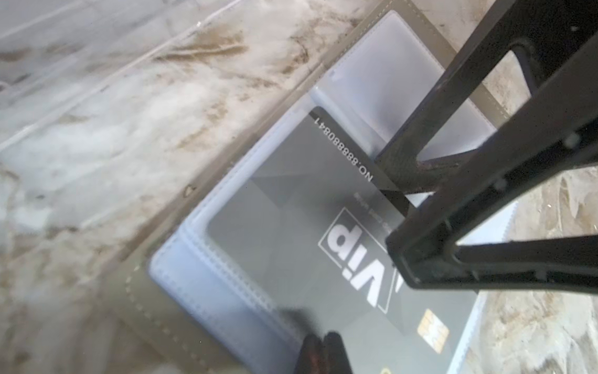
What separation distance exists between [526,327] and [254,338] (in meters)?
0.12

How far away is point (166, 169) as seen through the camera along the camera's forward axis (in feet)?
0.34

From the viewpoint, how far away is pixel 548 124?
64mm

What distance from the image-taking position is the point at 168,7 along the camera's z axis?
11.6 cm

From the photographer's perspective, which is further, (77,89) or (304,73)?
(304,73)

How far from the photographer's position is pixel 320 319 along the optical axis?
10.9cm

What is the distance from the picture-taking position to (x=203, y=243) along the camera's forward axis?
0.10 m

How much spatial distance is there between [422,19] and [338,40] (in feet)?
0.19

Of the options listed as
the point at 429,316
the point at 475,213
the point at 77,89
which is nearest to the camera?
the point at 475,213

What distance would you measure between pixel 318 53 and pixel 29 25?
9.1cm

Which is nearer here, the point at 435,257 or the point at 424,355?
the point at 435,257

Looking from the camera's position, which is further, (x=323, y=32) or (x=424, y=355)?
(x=323, y=32)

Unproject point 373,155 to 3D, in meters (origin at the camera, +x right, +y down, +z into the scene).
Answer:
(0.029, -0.012, 0.134)

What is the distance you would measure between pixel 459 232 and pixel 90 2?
12.0cm

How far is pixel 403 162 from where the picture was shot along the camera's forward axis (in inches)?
4.80

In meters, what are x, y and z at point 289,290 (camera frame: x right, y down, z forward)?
(-0.002, 0.028, 0.107)

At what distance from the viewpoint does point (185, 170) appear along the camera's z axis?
0.349 feet

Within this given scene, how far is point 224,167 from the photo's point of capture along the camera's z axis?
11.1 cm

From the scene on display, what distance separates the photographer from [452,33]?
181 mm

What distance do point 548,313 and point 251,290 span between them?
138 mm

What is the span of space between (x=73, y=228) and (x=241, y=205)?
42 millimetres

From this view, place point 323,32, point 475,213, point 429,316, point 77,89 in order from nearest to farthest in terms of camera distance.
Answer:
1. point 475,213
2. point 77,89
3. point 429,316
4. point 323,32

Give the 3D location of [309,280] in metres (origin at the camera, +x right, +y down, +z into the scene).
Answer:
(0.004, 0.026, 0.110)
